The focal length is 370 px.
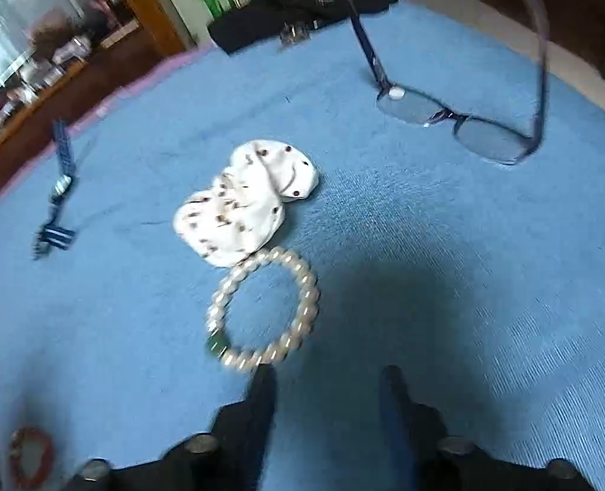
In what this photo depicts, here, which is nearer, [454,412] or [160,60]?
[454,412]

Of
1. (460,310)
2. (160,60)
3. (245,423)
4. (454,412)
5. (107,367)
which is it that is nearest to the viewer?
(245,423)

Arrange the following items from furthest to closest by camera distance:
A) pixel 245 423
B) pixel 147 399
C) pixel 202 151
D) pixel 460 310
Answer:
pixel 202 151, pixel 147 399, pixel 460 310, pixel 245 423

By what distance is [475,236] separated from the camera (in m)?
0.18

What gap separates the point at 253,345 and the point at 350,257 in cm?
7.1

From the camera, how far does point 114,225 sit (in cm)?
30.6

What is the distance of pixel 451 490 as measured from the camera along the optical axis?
6.0cm

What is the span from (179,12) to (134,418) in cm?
84.5

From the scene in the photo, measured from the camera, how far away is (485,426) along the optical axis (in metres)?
0.13

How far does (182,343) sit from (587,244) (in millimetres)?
239

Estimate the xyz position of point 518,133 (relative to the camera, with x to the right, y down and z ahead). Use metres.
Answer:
(0.144, -0.080, 0.209)

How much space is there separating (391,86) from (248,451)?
280mm

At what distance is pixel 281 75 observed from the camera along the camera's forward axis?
0.36 meters

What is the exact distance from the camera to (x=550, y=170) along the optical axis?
185 millimetres

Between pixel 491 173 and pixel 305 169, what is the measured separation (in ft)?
0.37

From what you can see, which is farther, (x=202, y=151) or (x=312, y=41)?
(x=312, y=41)

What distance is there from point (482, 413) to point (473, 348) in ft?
0.10

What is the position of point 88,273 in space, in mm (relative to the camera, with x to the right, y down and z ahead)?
(-189, 21, 282)

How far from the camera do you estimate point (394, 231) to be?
20.0 cm

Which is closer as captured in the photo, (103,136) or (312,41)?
(312,41)

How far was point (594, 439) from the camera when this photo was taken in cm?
10.2

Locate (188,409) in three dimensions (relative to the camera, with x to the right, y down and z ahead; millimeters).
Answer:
(-64, 89, 179)

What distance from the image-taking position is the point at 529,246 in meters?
0.17
